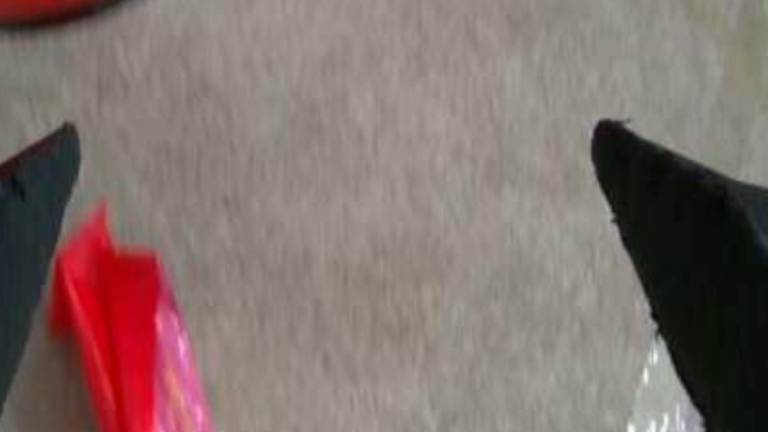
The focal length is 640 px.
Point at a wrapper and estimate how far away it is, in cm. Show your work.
Location: (151, 398)
Edge pixels: (96, 410), (199, 373)
Size in the image = √((199 - 96)² + (410 - 373)²) = 109 px
Physical size ≈ 4.7 cm
Depth = focal length × physical size / size in the image = 640 × 4.7 / 109 = 27.6 cm
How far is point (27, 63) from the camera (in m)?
0.345
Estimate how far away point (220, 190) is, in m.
0.365
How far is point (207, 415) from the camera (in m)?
0.294
